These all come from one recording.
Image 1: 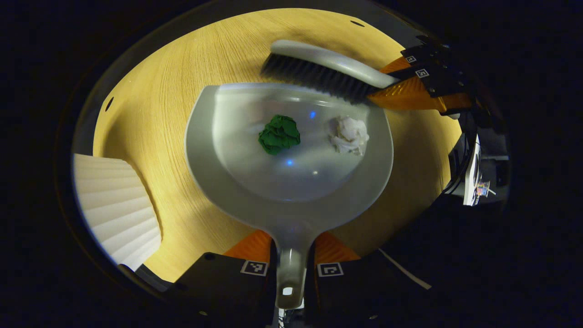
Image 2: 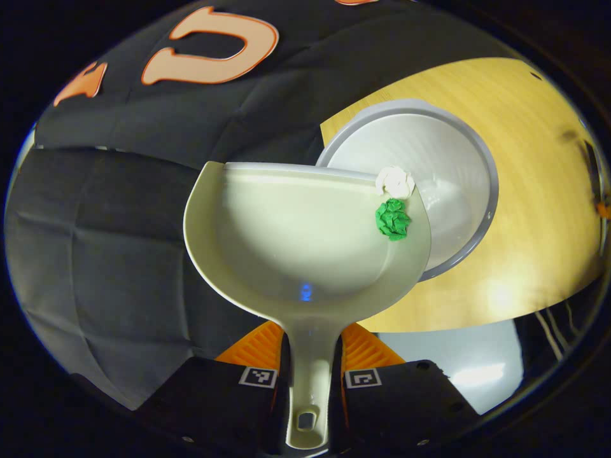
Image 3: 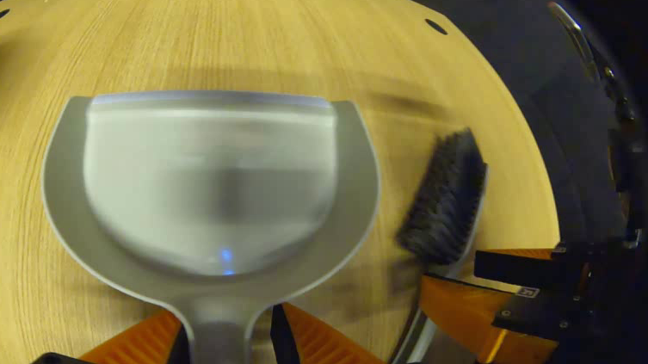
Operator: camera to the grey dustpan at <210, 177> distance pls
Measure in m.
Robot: Maybe 0.164 m.
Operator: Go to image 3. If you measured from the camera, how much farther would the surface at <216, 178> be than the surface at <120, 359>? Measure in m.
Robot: Roughly 0.103 m.
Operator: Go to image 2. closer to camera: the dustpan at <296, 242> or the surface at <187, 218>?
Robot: Looks like the surface at <187, 218>.
